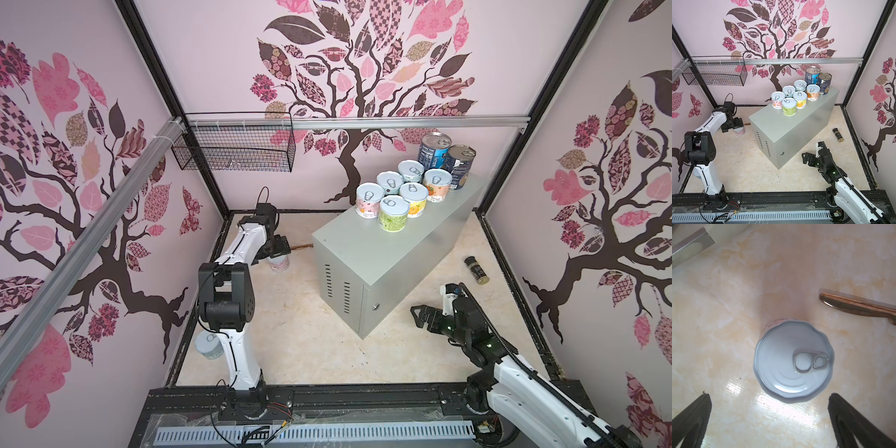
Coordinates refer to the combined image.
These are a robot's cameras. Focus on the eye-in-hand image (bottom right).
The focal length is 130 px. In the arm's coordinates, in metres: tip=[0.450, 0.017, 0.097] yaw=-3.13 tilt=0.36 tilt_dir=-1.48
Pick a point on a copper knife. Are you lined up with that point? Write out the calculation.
Copper knife: pixel (878, 313)
Going straight down, the gripper lands at: (768, 380)
Offset right in the image ≈ 0.143 m
Offset up in the image ≈ 0.063 m
Image right, in the arm's axes = (cos(yaw), sin(yaw)) = (cos(-3.13), sin(-3.13)) = (-1.000, -0.012)
Image up, in the arm's axes = (-sin(yaw), cos(yaw)) = (0.012, -1.000)
Move = offset right * image right + offset up * image up = 0.143 * (-1.000, -0.012) + 0.063 * (0.012, -1.000) = (-0.142, -0.065) m
Goal = tip + move = (0.450, 0.017) + (-0.142, -0.065) = (0.308, -0.048) m
Distance to move = sqrt((-0.142)^2 + (-0.065)^2) = 0.156 m
Lined up (within 0.02 m)? 0.156 >= 0.02, so no
